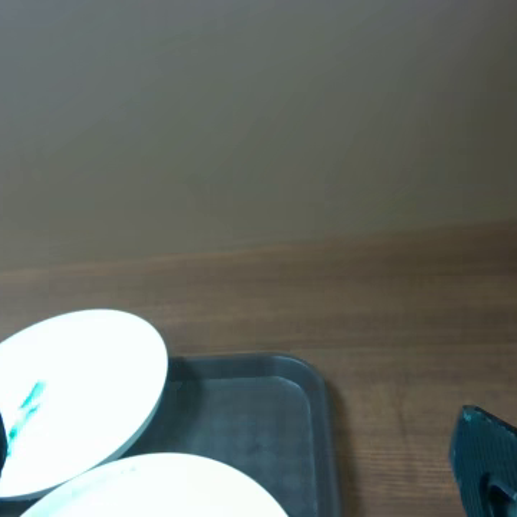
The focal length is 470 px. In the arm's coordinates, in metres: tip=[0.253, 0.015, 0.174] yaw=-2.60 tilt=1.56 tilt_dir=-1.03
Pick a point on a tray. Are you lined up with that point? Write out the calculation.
Tray: at (243, 414)
Going straight down, the gripper lands: below the picture
Gap right in the picture ~ -0.016 m
Gap up in the picture ~ 0.198 m
Picture right, in the arm's axes = (cos(yaw), sin(yaw)) = (cos(-2.60), sin(-2.60)) = (-0.857, -0.516)
Picture up, in the arm's axes = (-sin(yaw), cos(yaw)) = (0.516, -0.857)
Move = gap right * picture right + gap up * picture up = -0.016 * (-0.857, -0.516) + 0.198 * (0.516, -0.857) = (0.116, -0.161) m
Goal = tip + move = (0.253, 0.015) + (0.116, -0.161) = (0.369, -0.146) m
Length of the move = sqrt(0.116**2 + (-0.161)**2) = 0.198 m
Lined up (within 0.02 m)? 0.198 >= 0.02, so no
